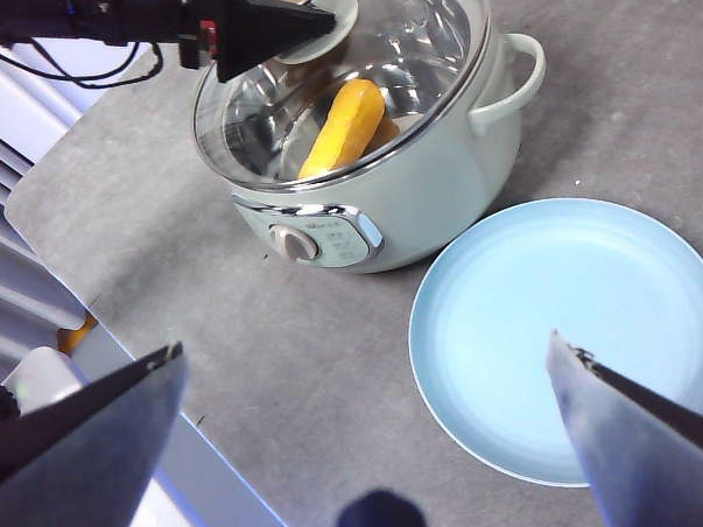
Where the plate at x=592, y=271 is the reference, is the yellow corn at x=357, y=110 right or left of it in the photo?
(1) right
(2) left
(2) left
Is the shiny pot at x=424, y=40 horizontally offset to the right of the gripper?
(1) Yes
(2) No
(1) Yes
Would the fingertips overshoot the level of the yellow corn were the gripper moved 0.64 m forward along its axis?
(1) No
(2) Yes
(2) Yes
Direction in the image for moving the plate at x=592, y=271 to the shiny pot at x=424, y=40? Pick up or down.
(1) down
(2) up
(2) up
